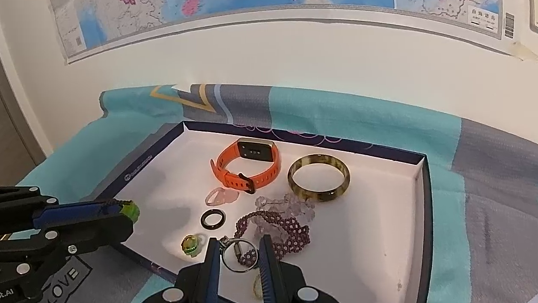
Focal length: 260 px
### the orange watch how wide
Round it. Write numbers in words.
Seven centimetres.

